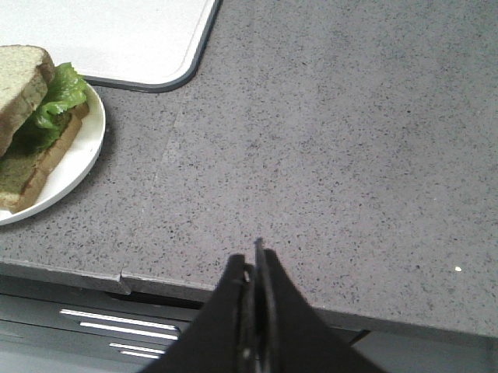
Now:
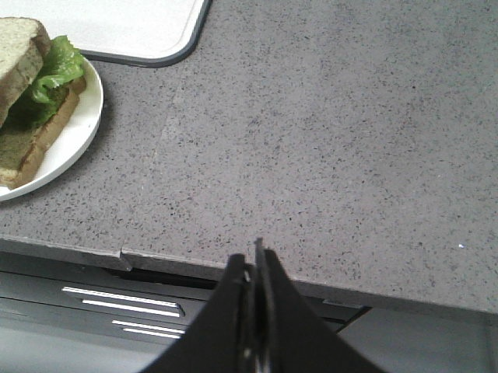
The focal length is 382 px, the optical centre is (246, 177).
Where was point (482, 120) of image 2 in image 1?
[476, 143]
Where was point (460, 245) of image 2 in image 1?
[457, 268]
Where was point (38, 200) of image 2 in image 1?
[39, 224]
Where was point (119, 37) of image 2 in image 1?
[122, 63]
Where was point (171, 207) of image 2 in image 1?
[171, 231]
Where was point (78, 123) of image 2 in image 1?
[80, 147]
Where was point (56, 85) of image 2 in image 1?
[60, 111]
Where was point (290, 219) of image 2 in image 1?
[289, 242]
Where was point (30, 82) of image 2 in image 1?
[35, 108]
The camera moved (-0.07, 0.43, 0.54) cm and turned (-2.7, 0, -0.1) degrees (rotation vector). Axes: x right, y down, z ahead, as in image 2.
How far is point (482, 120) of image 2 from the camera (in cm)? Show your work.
Same point in image 1: (476, 143)
Lens distortion: small
With the camera's turn undone = (476, 143) rotated by (2.7, 0, 0.1) degrees = (477, 125)
Parallax in x = 477 - 482 = -5 px, too small to triangulate
Estimated depth ≈ 37.0 cm
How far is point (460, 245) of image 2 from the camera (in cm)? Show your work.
Same point in image 1: (457, 268)
Lens distortion: small
With the camera's turn undone = (457, 268) rotated by (2.7, 0, 0.1) degrees = (455, 250)
Parallax in x = 455 - 460 = -5 px, too small to triangulate
Estimated depth ≈ 30.3 cm
